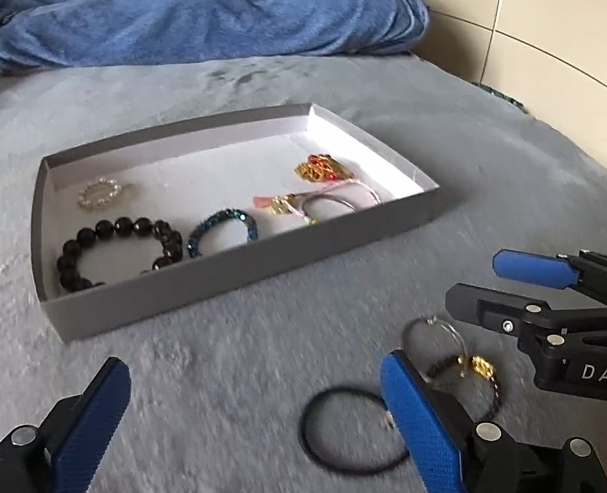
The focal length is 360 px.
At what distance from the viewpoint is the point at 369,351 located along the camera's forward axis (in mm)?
194

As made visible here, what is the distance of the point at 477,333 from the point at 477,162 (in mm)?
295

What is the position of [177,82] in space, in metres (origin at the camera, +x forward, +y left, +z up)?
(0.541, 0.203, 0.280)

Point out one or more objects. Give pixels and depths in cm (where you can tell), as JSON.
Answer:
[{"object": "plain black hair band", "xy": [349, 434]}, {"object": "dark beaded bracelet", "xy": [116, 252]}, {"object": "blue-green beaded bracelet", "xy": [225, 231]}, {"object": "silver bangle", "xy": [319, 202]}, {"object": "shallow grey tray", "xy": [234, 281], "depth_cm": 20.8}]

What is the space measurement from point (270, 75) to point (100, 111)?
1.057ft

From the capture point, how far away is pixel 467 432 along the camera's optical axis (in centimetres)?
7.2

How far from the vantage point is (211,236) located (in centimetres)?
24.8

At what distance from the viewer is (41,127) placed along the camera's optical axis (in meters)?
0.381

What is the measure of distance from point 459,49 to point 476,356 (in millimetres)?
1650

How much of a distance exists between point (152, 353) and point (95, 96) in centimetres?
50.0

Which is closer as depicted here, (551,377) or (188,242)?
(551,377)

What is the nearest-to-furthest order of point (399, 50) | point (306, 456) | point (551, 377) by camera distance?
point (551, 377)
point (306, 456)
point (399, 50)

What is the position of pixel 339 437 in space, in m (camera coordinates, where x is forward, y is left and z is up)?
(0.153, -0.019, -0.089)

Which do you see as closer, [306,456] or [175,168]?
[306,456]

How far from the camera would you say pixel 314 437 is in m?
0.152

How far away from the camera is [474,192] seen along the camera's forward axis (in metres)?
0.362

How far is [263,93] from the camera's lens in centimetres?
51.7

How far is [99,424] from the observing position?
7.7 centimetres
